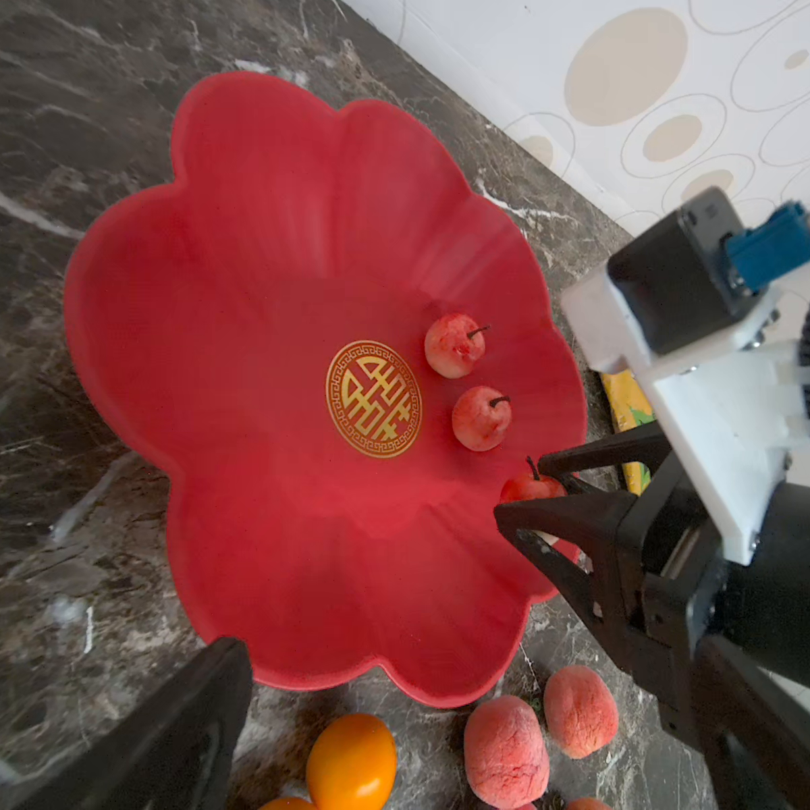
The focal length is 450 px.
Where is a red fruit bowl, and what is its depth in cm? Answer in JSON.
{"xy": [260, 285], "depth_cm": 20.3}
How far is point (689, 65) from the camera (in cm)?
40.4
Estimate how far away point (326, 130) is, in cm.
20.4
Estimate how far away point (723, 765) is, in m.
0.084
